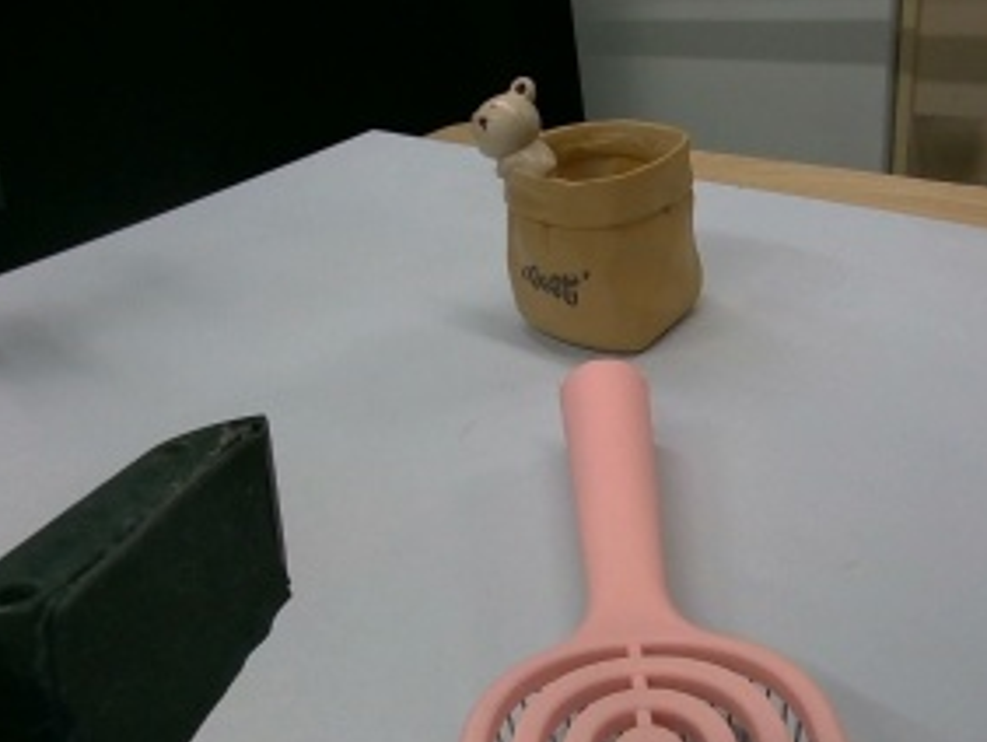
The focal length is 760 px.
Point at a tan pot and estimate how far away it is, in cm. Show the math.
Pixel: (603, 250)
Endpoints: (510, 247), (691, 229)
Apparent size = sqrt((691 - 510)^2 + (247 - 229)^2) = 182 px
Physical size: about 7.4 cm
Distance = focal length * physical size / apparent size = 760 * 7.4 / 182 = 30.9 cm
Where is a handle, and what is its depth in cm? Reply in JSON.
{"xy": [603, 397], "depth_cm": 23.7}
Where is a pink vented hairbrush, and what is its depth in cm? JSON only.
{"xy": [659, 715], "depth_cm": 15.0}
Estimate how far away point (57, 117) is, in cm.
88.6
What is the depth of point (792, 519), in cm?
22.8
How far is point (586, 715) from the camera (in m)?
0.145
